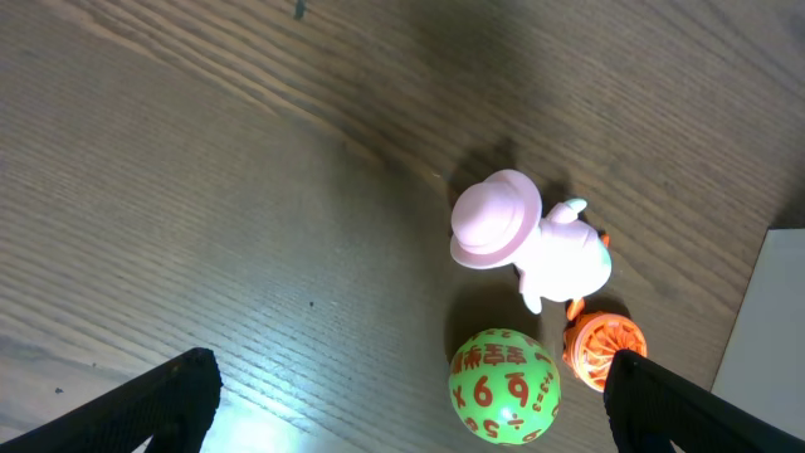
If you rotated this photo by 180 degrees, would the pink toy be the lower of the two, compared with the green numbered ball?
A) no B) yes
B
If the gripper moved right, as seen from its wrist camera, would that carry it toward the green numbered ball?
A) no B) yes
B
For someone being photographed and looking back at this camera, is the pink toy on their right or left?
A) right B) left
B
